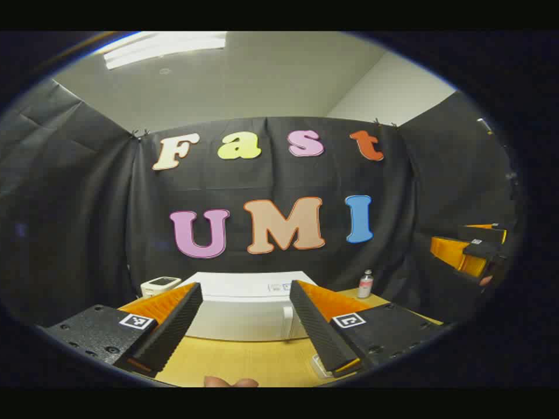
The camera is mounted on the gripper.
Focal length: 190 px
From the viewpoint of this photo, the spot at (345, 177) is 30 in away.
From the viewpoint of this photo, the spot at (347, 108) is 37 in away.
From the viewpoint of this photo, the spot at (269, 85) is 43 in away.
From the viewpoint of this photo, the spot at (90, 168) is 19 in away.
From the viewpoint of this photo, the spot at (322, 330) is 3 in away.
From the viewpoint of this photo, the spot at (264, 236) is 27 in away.
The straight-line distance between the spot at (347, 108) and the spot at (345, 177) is 23 in.
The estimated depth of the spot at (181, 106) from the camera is 44 in.
